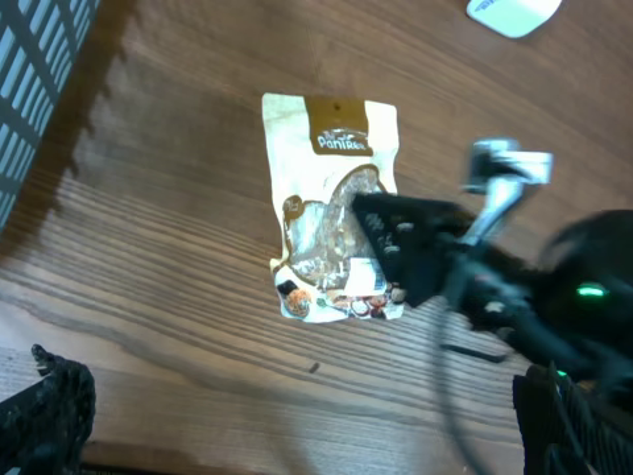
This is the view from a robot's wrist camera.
How long would a straight line from the spot at (358, 67) to the spot at (418, 244) be (cm)? Roughly is fine. Format: JSON
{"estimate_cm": 24}
What distance separates the spot at (1, 31) from the camera (cm)? Roughly is fine. Format: JSON
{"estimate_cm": 20}
Of the spot at (418, 244) and the spot at (336, 434), which sits deeper in the scene? Format: JSON
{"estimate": "spot at (336, 434)"}
Is the spot at (363, 41) or the spot at (11, 247) the nearer one? Format: JSON
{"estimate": "spot at (11, 247)"}
Tell me the distance from the viewpoint to the spot at (358, 67). Measure in cm. Roughly is fine. Format: JSON
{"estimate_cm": 46}
